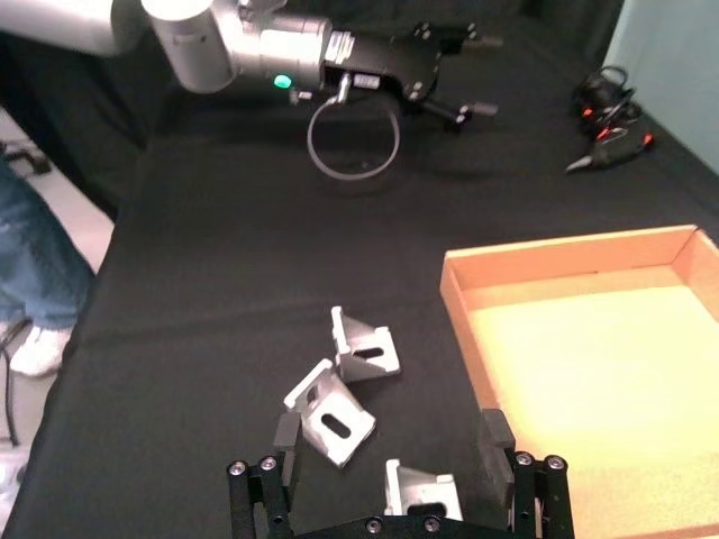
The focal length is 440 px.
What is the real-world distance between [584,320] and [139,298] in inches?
13.57

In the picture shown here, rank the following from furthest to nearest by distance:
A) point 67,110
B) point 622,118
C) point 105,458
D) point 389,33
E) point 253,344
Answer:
point 67,110
point 389,33
point 622,118
point 253,344
point 105,458

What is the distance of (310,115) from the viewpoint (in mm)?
530

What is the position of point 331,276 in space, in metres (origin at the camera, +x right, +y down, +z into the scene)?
(-0.022, 0.005, 0.364)

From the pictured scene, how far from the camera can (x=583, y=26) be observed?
0.887 metres

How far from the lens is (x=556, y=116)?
20.70 inches

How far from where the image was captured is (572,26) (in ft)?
2.903

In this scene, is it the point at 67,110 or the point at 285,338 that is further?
the point at 67,110

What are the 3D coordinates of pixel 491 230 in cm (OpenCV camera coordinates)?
(11.9, -3.6, 39.7)

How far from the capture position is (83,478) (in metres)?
0.261

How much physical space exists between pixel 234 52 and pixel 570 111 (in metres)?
0.396

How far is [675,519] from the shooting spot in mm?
239

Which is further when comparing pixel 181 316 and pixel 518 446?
pixel 181 316

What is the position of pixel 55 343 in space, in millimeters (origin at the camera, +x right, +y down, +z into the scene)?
(-710, 171, 1028)

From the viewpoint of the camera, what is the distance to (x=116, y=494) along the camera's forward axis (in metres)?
0.255

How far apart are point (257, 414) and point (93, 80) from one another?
2.735ft

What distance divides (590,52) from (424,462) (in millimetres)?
982

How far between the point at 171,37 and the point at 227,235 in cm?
16.5

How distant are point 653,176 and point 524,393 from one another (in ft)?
0.997

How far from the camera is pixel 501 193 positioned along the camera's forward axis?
1.417 feet

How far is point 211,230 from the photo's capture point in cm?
40.2

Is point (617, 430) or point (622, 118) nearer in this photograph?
point (617, 430)

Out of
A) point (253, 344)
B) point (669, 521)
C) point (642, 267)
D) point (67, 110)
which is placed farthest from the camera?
point (67, 110)
